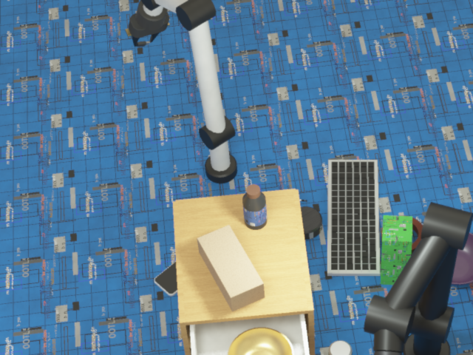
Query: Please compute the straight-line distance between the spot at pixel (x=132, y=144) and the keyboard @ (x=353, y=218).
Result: 0.65m.
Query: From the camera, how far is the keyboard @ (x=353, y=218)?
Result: 3.34m.
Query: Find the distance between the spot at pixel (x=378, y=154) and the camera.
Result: 3.47m.
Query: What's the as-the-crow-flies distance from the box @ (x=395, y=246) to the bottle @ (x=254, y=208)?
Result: 0.44m.
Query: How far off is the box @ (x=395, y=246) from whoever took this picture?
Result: 3.09m.
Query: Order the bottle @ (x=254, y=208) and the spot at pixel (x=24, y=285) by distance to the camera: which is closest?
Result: The bottle @ (x=254, y=208).
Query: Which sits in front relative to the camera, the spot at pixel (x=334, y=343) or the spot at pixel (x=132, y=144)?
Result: The spot at pixel (x=334, y=343).
